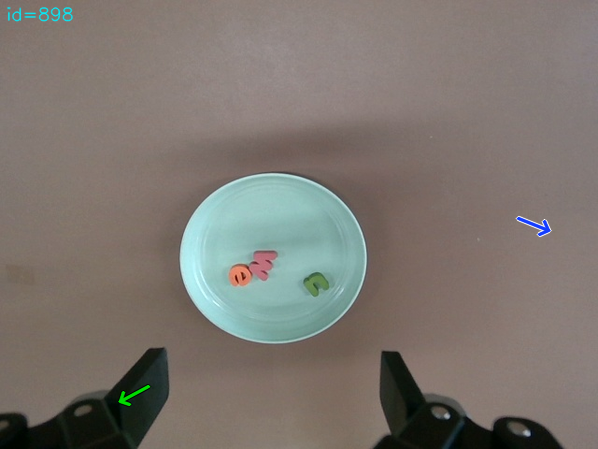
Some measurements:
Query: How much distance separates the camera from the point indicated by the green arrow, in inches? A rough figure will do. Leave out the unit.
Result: 4
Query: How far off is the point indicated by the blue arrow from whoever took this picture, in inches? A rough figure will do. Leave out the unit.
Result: 16
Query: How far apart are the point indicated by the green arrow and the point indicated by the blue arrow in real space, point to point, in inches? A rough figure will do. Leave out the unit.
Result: 18
